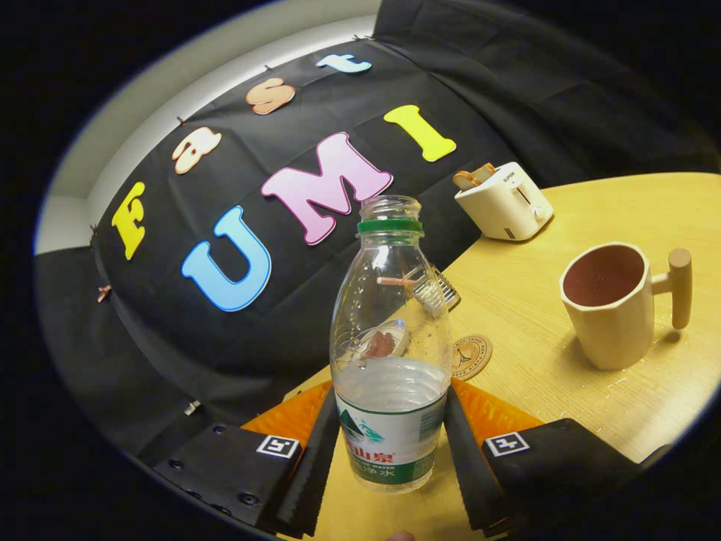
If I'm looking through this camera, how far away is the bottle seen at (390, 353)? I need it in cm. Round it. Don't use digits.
Ten centimetres

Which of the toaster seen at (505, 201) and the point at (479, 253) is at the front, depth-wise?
The toaster seen at (505, 201)

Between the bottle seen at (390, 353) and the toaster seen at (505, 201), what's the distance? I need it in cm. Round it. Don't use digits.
Forty-six centimetres

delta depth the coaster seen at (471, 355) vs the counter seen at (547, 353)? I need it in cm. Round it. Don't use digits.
Nine centimetres

